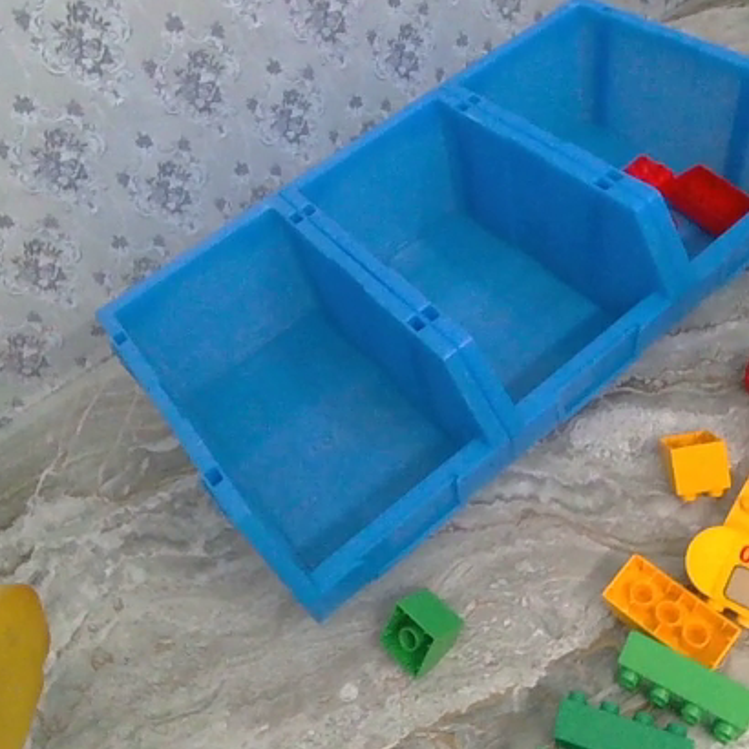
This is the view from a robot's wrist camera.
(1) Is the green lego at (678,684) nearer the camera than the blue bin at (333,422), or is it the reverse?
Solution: the green lego
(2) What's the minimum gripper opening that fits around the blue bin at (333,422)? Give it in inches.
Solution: 6.2 inches
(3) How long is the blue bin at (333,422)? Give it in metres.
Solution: 0.247 metres
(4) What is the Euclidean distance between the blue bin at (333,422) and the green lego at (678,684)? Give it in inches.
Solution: 10.8 inches
